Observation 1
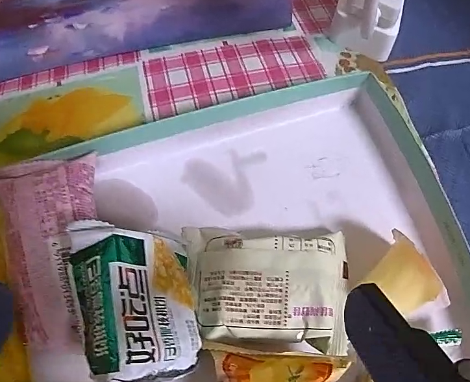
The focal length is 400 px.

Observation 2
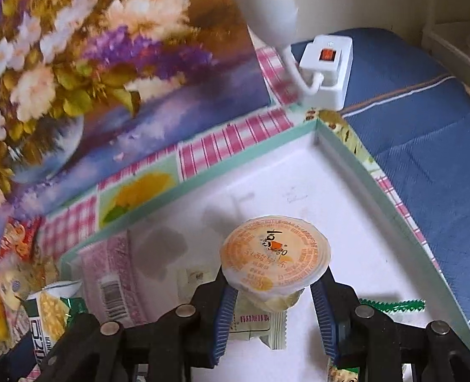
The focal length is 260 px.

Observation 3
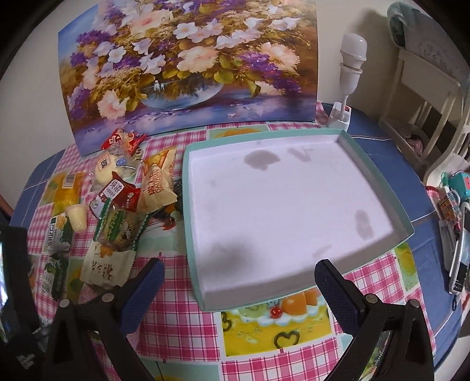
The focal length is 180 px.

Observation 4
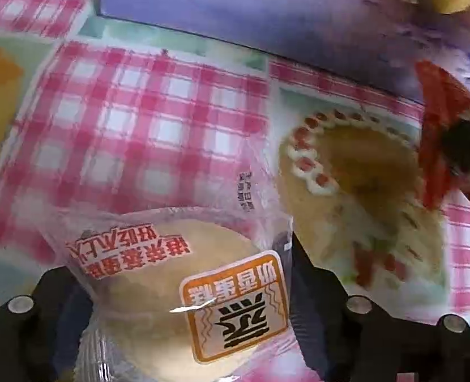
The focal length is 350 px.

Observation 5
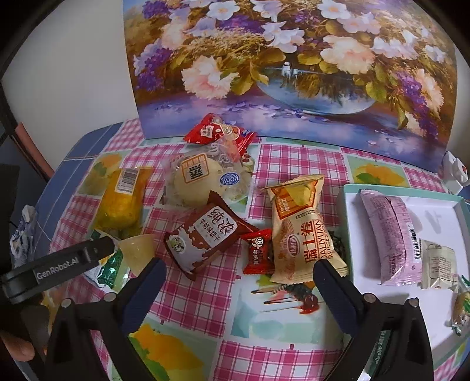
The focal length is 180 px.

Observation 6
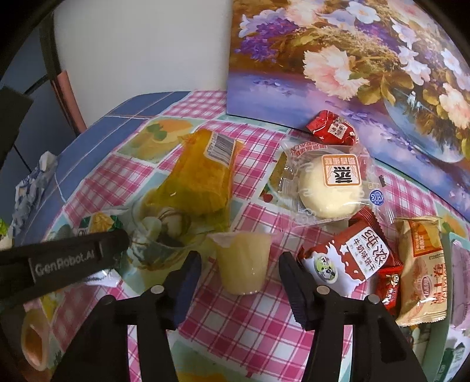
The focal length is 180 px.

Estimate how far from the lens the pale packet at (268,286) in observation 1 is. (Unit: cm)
18.5 centimeters
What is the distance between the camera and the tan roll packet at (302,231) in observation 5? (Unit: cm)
13.7 centimeters
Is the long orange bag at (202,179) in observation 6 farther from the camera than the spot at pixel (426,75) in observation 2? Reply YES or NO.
NO
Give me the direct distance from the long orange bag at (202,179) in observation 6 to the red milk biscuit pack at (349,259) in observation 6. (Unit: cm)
11.6 centimeters
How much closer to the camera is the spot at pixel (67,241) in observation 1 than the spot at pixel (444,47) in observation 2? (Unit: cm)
8.1 centimeters
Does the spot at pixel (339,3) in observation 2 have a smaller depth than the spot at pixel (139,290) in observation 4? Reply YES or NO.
NO
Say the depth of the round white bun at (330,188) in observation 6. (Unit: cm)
12.2 centimeters
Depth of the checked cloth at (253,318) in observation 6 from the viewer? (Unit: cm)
10.6 centimeters
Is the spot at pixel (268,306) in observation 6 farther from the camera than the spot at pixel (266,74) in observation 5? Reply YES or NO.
NO
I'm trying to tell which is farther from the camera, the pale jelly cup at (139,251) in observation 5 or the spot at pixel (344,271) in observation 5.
the pale jelly cup at (139,251) in observation 5
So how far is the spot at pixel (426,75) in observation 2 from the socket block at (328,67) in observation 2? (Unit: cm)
15.3 centimeters
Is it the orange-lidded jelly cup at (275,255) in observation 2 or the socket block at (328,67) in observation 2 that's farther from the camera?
the socket block
